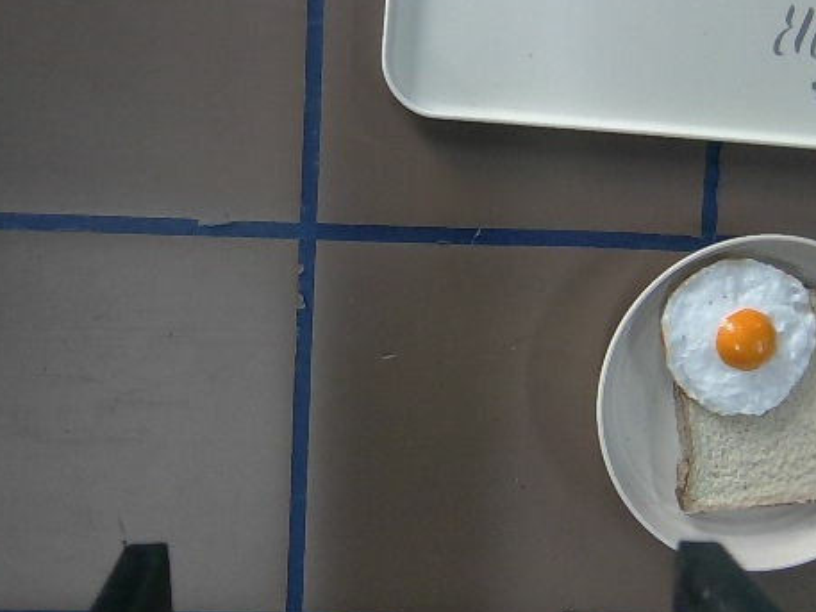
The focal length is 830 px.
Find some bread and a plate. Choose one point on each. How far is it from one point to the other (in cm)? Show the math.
Bread: at (793, 452), depth ≈ 49.3 cm
Plate: at (781, 536), depth ≈ 50.0 cm
Difference across the image ≈ 5.3 cm
Depth difference = 50.0 - 49.3 = 0.7 cm
Straight-line distance = sqrt(difference across the image^2 + depth difference^2) = sqrt(5.3^2 + 0.7^2) = 5.3 cm
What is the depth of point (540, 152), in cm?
49.1
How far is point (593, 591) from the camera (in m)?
0.514
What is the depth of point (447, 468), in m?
0.504
